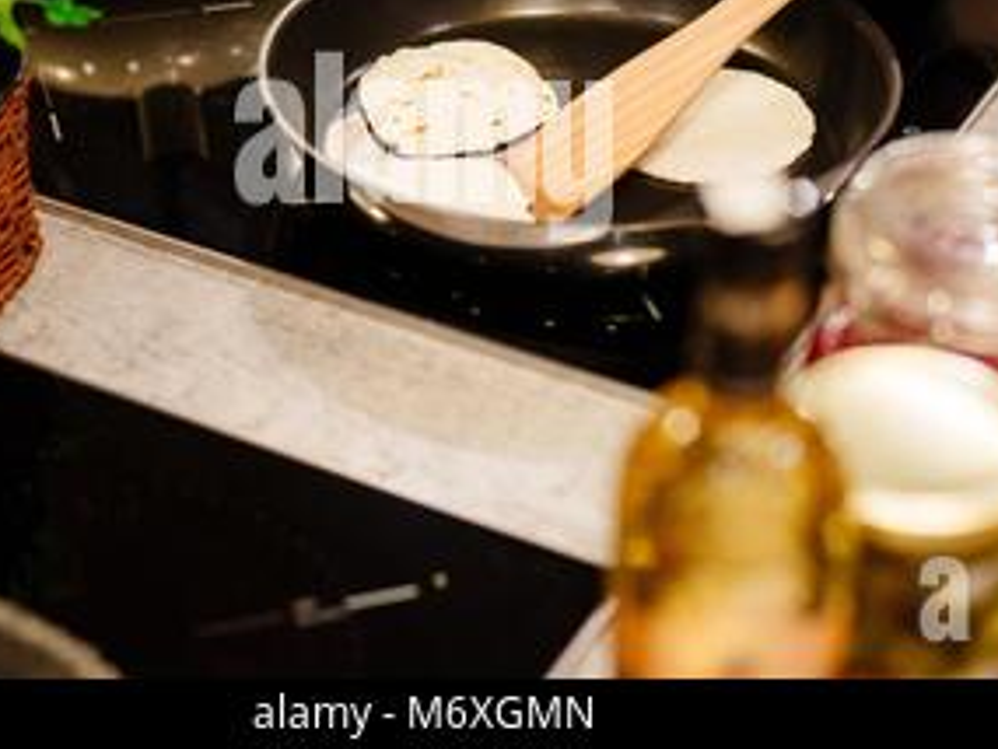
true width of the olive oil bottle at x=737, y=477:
0.07m
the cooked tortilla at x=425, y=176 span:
0.09m
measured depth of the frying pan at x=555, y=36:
1.55m
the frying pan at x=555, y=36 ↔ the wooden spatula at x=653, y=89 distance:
0.14m
